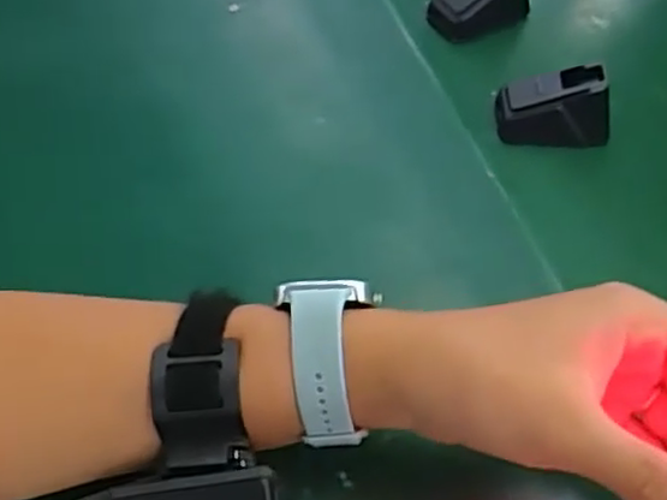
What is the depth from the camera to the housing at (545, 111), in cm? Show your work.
Edge pixels: (494, 106), (609, 106)
Real span across the view ≈ 7.0 cm
Apparent span = 609 - 494 = 115 px
Focal length ≈ 800 px
Depth = focal length × real span / apparent span = 800 × 7.0 / 115 = 48.7 cm
